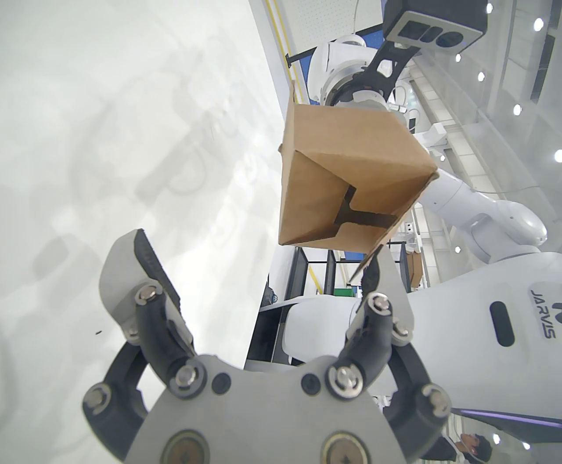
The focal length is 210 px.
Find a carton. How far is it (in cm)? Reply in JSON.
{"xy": [347, 175], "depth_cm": 12.0}
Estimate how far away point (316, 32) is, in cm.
219.9
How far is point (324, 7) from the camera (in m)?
2.008
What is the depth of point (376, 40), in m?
2.075
